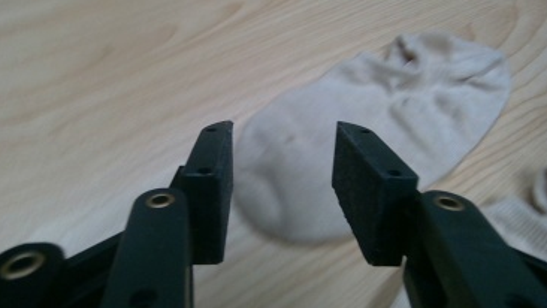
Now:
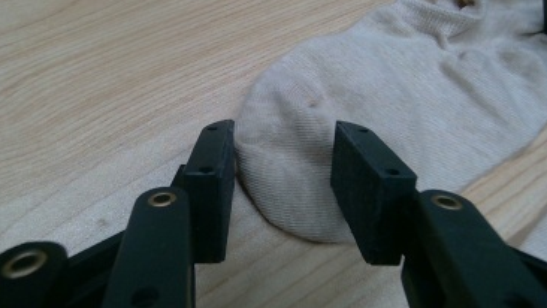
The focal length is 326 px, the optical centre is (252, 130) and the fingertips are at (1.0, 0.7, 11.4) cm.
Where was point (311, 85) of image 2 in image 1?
[288, 126]
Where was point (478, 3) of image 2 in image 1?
[419, 58]
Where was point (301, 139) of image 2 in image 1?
[277, 171]
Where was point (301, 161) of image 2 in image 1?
[280, 188]
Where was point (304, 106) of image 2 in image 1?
[283, 143]
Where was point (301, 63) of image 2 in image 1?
[280, 109]
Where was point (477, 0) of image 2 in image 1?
[418, 56]
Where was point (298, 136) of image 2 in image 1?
[275, 169]
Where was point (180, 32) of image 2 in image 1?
[185, 83]
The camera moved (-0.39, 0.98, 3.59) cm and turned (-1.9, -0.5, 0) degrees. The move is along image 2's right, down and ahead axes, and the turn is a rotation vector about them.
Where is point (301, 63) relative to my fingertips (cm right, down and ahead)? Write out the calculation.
Same point in image 1: (280, 109)
Lens distortion: small
Corrected for the turn = (280, 109) rotated by (1.9, 0.5, 0) degrees = (283, 98)
Shift in y = 98 − 63 = 35 px
Pixels from centre = 98 − 130 = -32 px
Depth = (focal length × move down − pixels from centre × move ahead) ÷ shift = (326 × 0.98 − (-32) × 3.59) ÷ 35 = (319.48 − (-114.88)) ÷ 35 = 434.36 ÷ 35 = 12.4 cm
Right of the camera = (x − centre x) × depth ÷ focal length = (301 − 252) × 12.4 ÷ 326 = 1.9 cm
Down from the camera = (y − centre y) × depth ÷ focal length = (63 − 130) × 12.4 ÷ 326 = -2.5 cm
From the fingertips = (right, down, depth) − fingertips = (1.9, -2.5, 12.4) − (1.0, 0.7, 11.4) = (0.9, -3.2, 1.0) cm
If I closed now, would that point be between the fingertips? no
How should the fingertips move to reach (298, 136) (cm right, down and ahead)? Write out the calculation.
Same point in image 1: (275, 169)
Lens distortion: small
Corrected for the turn = (275, 169) rotated by (1.9, 0.5, 0) degrees = (278, 158)
Shift in y = 158 − 136 = 22 px
Pixels from centre = 158 − 130 = 28 px
Depth = (focal length × move down − pixels from centre × move ahead) ÷ shift = (326 × 0.98 − 28 × 3.59) ÷ 22 = (319.48 − 100.52) ÷ 22 = 218.96 ÷ 22 = 10.0 cm
Right of the camera = (x − centre x) × depth ÷ focal length = (298 − 252) × 10.0 ÷ 326 = 1.4 cm
Down from the camera = (y − centre y) × depth ÷ focal length = (136 − 130) × 10.0 ÷ 326 = 0.2 cm
From the fingertips = (right, down, depth) − fingertips = (1.4, 0.2, 10.0) − (1.0, 0.7, 11.4) = (0.4, -0.5, -1.4) cm
If I closed now, would that point be between the fingertips? yes
